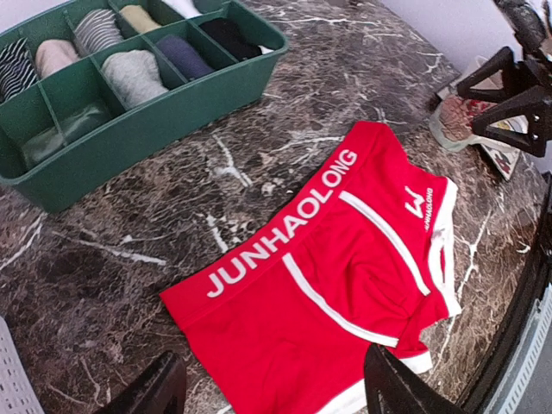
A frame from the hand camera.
Only counting the approach direction, the waistband located at column 196, row 297 is forward of the fingertip plane by 12 cm.
Seen from the wrist camera, the waistband located at column 196, row 297 is offset from the fingertips by 6 cm left.
Measured against the claw, the underwear located at column 349, row 271 lies right.
The underwear located at column 349, row 271 lies at roughly 27 cm from the camera.
